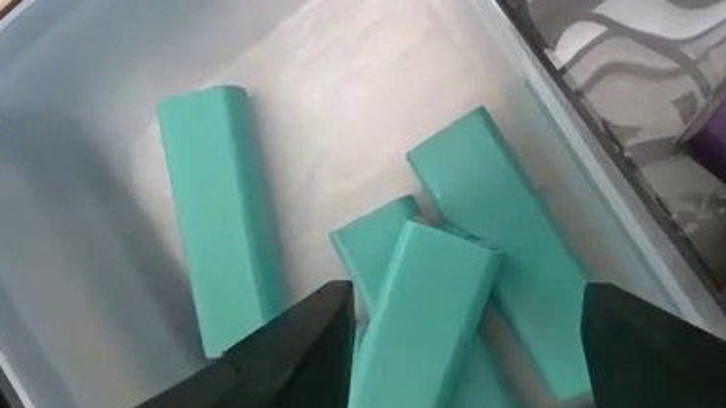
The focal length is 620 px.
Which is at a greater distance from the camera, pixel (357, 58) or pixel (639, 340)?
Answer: pixel (357, 58)
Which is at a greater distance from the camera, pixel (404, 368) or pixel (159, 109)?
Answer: pixel (159, 109)
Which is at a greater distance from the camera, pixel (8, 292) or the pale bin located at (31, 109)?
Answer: pale bin located at (31, 109)
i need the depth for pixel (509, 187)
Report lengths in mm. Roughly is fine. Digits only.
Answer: 158
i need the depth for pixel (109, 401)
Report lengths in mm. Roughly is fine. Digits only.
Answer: 154
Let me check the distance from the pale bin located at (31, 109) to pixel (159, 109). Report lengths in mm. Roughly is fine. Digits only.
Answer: 34
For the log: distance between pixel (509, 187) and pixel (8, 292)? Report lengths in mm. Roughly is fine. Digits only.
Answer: 123
